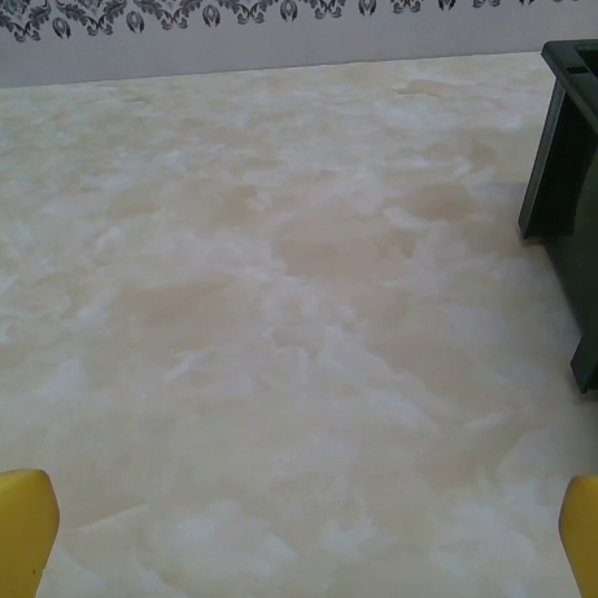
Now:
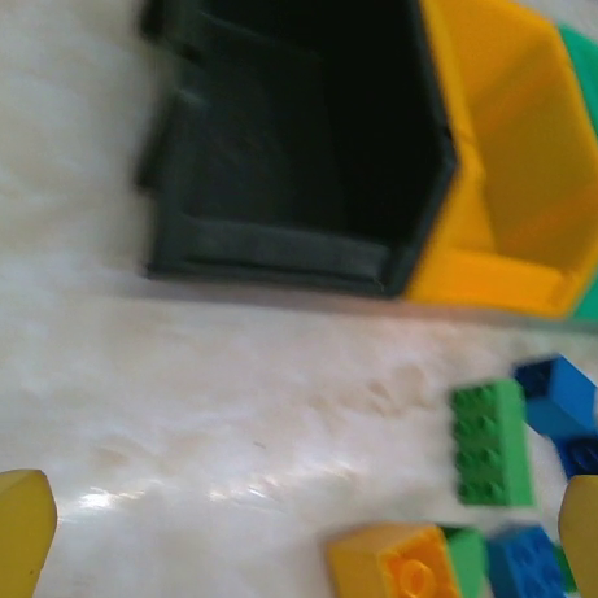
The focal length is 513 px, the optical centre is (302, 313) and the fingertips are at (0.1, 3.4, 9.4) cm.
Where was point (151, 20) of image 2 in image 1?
[539, 223]
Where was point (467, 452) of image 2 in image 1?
out of view
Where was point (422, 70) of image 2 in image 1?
out of view
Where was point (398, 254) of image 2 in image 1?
out of view
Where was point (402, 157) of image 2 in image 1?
out of view
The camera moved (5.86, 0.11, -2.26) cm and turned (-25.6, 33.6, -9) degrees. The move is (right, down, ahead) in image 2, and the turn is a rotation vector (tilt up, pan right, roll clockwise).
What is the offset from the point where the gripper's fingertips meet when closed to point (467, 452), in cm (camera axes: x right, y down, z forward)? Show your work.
Same point in image 1: out of view, so can't triangulate
Estimated depth: about 26.8 cm
Right of the camera = (x - centre x) * depth / focal length = (467 - 302) * 26.8 / 513 = 8.6 cm
Down from the camera = (y - centre y) * depth / focal length = (452 - 313) * 26.8 / 513 = 7.3 cm
Offset = (right, down, depth) - fingertips = (8.6, 7.3, 26.8) - (0.1, 3.4, 9.4) = (8.5, 3.9, 17.4) cm
Would closing now pinch that exact spot? no
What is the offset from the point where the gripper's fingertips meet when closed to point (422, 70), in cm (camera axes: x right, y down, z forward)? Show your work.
Same point in image 1: out of view, so can't triangulate
Estimated depth: about 22.5 cm
Right of the camera = (x - centre x) * depth / focal length = (422 - 302) * 22.5 / 513 = 5.3 cm
Down from the camera = (y - centre y) * depth / focal length = (70 - 313) * 22.5 / 513 = -10.7 cm
Offset = (right, down, depth) - fingertips = (5.3, -10.7, 22.5) - (0.1, 3.4, 9.4) = (5.2, -14.1, 13.1) cm
Would closing now pinch that exact spot? no
